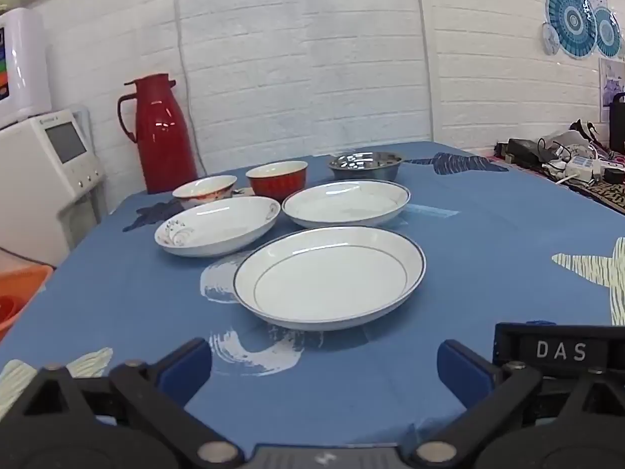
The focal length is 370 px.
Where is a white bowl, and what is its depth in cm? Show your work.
Position in the image: (368, 203)
Endpoints: (282, 205), (407, 202)
Apparent size = √((407 - 282)² + (205 - 202)²) = 125 px
Physical size ≈ 17.7 cm
Depth = focal length · physical size / apparent size = 370 · 17.7 / 125 = 52.4 cm
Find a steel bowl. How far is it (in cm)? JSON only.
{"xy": [382, 169], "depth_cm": 60.8}
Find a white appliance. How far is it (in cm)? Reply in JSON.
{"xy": [21, 187], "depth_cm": 62.0}
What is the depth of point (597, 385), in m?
0.07
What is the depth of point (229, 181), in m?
0.64
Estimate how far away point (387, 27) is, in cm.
91.1
